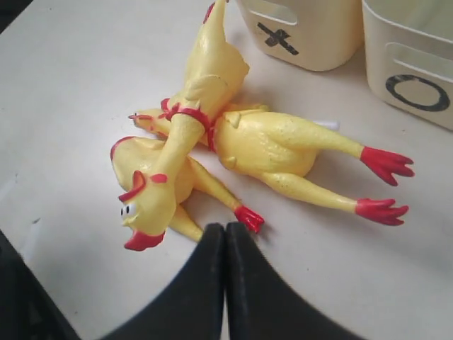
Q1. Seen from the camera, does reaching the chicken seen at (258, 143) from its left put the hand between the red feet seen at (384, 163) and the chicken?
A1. No.

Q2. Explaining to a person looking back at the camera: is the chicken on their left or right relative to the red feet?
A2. Right.

